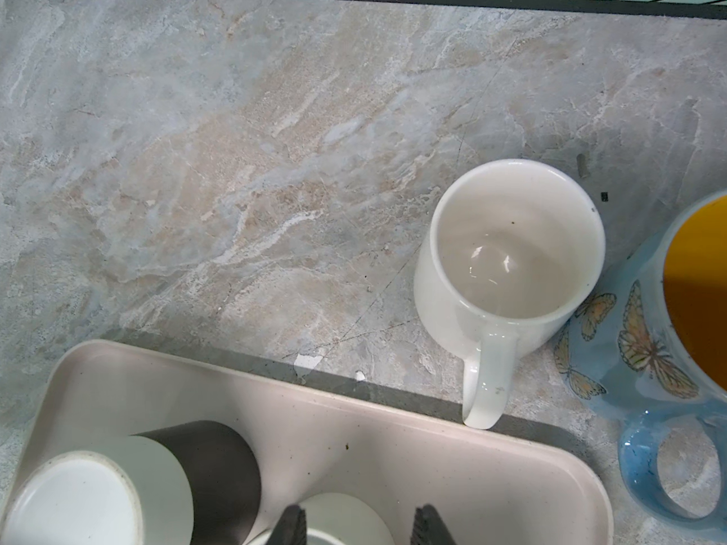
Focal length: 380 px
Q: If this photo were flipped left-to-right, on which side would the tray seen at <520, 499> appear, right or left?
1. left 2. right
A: 1.
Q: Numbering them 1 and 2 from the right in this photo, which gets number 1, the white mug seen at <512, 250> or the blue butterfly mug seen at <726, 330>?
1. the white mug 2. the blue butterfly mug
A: 2.
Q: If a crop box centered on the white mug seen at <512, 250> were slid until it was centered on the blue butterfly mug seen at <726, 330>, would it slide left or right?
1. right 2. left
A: 1.
